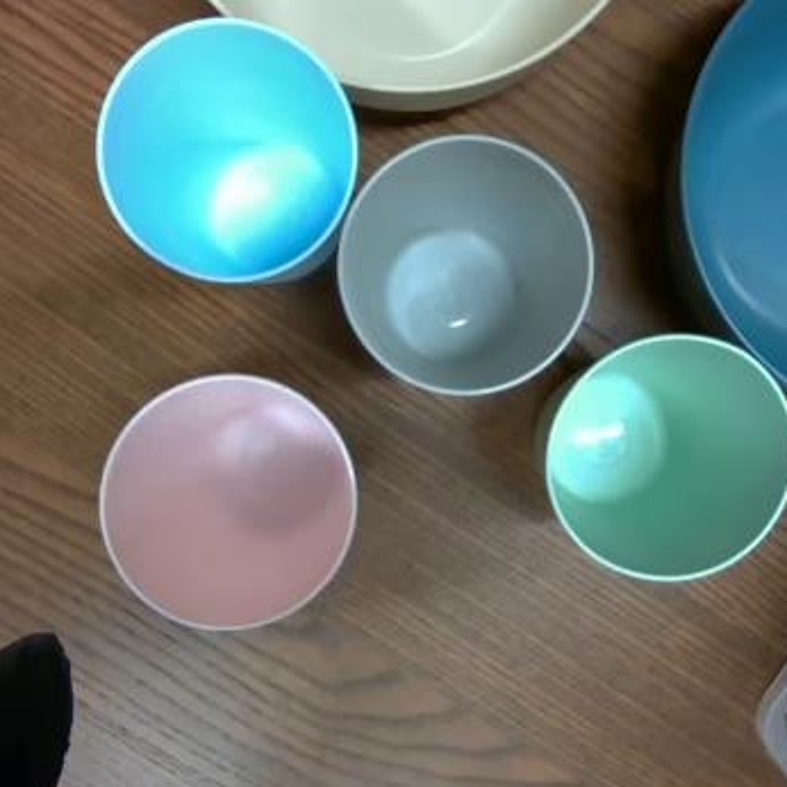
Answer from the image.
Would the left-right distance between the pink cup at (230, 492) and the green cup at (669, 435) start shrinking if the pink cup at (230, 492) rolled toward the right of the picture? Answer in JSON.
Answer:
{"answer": "yes"}
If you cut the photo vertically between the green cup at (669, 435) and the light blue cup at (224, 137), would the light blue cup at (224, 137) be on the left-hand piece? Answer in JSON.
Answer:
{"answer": "yes"}
